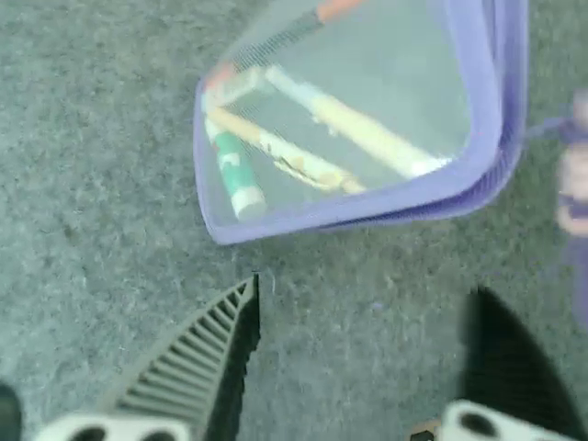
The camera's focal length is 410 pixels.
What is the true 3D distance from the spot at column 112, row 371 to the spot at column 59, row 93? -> roughly 0.191 m
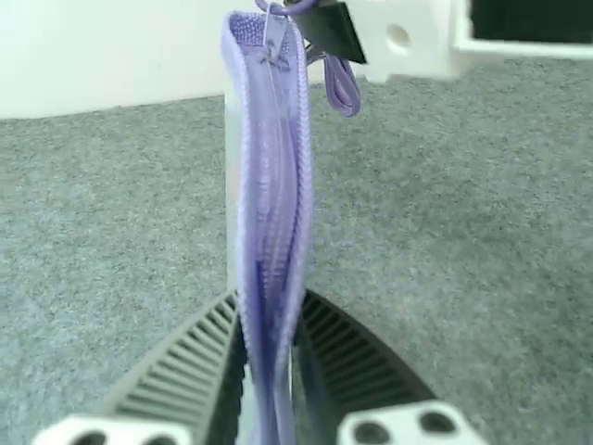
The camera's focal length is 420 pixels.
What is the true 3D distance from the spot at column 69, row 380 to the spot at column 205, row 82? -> roughly 0.325 m
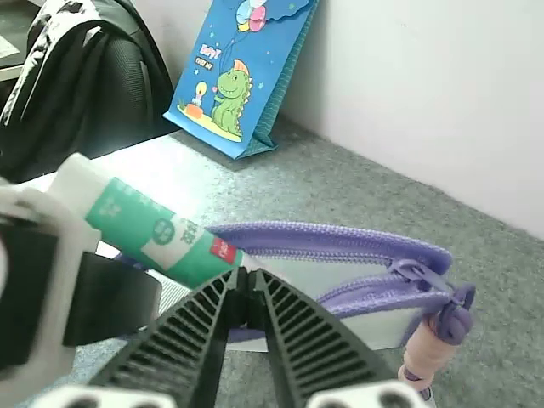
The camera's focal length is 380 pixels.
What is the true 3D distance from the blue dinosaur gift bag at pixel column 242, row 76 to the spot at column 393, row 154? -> roughly 0.230 m
